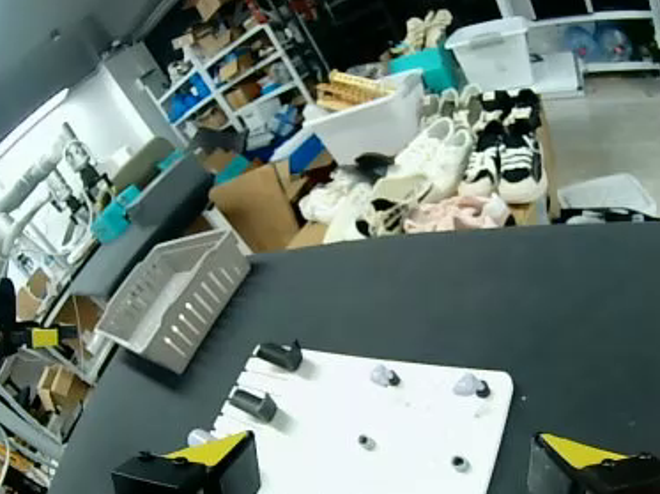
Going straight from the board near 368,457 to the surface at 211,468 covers 22.2 cm.
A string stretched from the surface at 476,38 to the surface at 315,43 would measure 262.1 cm.
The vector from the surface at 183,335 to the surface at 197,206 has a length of 112.7 cm.
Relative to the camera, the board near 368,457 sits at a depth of 25.6 cm.
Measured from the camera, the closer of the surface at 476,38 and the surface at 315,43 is the surface at 476,38.
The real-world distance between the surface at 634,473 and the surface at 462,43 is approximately 138.5 cm.
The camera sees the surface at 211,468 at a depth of 7.4 cm.
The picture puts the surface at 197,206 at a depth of 154.1 cm.
